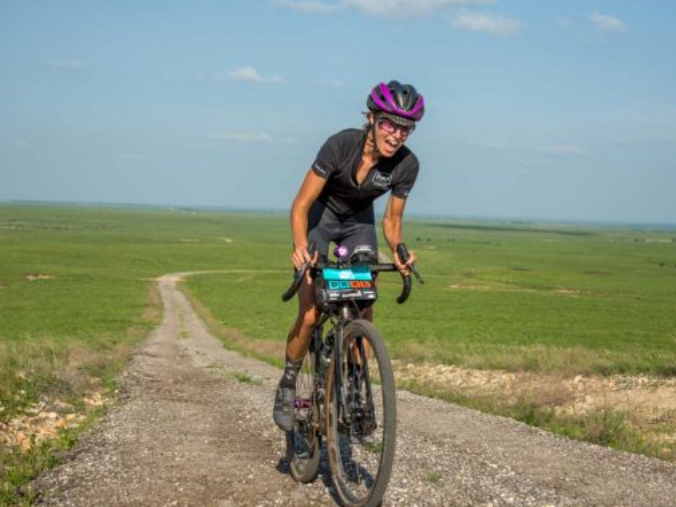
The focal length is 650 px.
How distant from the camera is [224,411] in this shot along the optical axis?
8.85 meters

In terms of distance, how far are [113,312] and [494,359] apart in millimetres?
34049

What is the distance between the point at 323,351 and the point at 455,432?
3255mm

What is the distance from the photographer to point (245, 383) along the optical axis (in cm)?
1242

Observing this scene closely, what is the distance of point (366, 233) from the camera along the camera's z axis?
18.6ft

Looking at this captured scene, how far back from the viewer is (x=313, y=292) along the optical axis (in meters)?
5.42

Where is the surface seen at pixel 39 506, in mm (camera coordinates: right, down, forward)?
(-2280, 1936, 5098)

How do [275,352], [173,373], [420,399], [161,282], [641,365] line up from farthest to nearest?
1. [161,282]
2. [275,352]
3. [641,365]
4. [173,373]
5. [420,399]

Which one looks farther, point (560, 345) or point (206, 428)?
point (560, 345)

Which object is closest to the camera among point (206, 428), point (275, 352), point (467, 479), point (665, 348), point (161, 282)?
point (467, 479)

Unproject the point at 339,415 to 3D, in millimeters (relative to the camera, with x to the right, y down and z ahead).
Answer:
(12, 1256, 5043)

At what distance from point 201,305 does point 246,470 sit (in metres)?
44.9

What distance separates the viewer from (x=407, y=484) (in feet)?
18.0

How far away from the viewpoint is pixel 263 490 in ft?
17.7

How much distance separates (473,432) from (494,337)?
3069 cm

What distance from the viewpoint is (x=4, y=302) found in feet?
175

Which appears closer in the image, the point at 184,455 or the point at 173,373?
the point at 184,455

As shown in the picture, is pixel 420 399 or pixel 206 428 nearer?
pixel 206 428

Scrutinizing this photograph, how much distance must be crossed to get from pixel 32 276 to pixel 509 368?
67124 millimetres

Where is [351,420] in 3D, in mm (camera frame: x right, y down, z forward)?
(103, 1264, 4909)

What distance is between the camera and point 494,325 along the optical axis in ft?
144

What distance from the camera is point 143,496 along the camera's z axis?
5235 millimetres

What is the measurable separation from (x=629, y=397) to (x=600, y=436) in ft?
21.3
